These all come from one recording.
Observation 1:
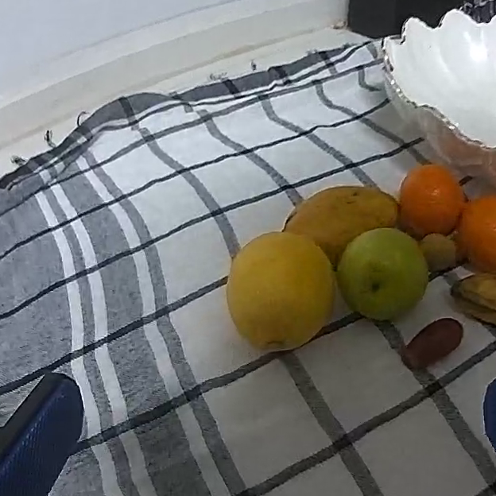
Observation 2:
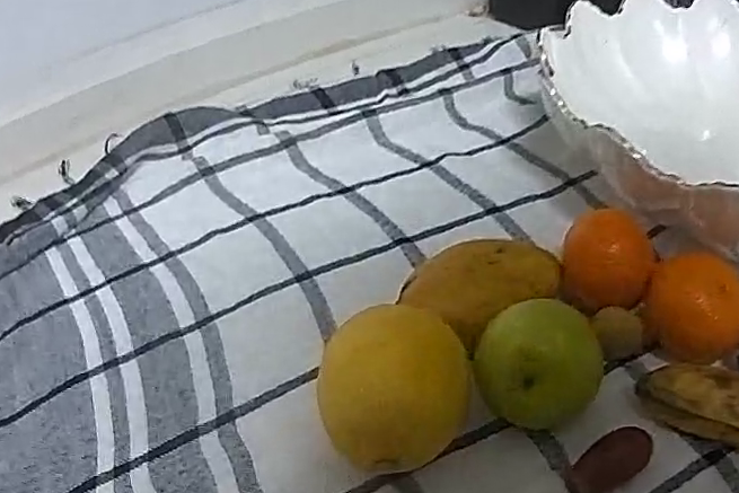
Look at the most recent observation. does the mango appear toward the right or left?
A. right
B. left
A
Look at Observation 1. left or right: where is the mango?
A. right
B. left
A
